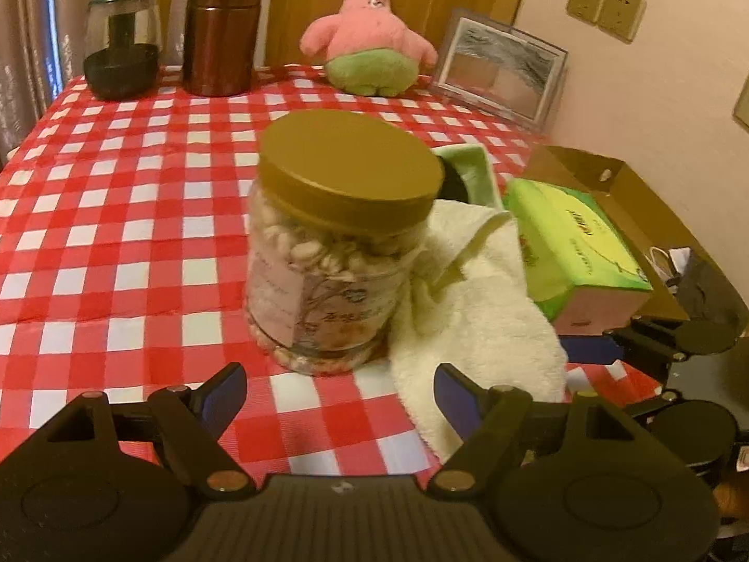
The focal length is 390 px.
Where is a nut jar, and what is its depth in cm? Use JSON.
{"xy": [344, 191], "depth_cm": 15.5}
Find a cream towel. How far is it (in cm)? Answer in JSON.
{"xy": [465, 310], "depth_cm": 23.4}
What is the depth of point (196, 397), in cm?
10.1
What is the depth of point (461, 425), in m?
0.109
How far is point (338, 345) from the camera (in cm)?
22.2
